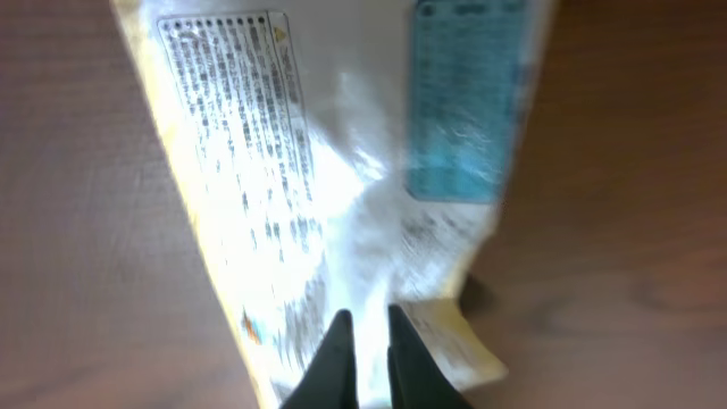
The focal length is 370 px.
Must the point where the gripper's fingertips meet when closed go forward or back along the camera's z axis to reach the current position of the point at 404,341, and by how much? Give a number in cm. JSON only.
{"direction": "back", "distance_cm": 2.1}

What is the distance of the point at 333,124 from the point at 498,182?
0.281ft

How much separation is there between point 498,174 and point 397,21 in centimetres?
8.5

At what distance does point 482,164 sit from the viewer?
171 mm

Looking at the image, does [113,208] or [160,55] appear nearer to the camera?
[160,55]

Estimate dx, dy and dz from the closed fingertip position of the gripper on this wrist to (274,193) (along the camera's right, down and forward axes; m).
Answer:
(-0.036, -0.039, 0.063)

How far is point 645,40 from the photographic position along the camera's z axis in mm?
156

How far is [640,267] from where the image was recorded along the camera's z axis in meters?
0.235

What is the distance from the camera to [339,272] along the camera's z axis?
18.5cm

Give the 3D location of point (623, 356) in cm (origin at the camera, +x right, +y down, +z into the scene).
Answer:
(20.6, 12.0, 28.6)

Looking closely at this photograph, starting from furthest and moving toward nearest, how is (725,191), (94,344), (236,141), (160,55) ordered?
(725,191)
(94,344)
(236,141)
(160,55)

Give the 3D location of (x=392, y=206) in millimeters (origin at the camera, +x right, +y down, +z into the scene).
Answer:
(15, 2, 173)

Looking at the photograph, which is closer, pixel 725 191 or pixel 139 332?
pixel 139 332

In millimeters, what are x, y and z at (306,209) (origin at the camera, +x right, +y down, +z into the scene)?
(-24, 3, 165)

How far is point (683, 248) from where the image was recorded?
234 mm

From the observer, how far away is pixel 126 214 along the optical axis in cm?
14.8

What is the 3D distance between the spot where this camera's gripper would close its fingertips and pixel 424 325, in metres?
0.134

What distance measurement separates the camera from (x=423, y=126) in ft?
0.513

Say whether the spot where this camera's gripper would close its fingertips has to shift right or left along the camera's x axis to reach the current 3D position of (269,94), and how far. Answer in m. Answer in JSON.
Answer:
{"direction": "left", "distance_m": 0.034}

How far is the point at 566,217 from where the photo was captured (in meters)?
0.199

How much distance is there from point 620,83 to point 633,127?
27 millimetres

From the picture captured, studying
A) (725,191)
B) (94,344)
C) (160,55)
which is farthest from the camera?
(725,191)

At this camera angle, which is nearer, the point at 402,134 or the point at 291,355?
the point at 402,134

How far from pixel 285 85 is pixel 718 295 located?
34.1cm

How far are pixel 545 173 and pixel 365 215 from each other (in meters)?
0.092

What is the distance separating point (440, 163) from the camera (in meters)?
0.167

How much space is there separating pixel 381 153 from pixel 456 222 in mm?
57
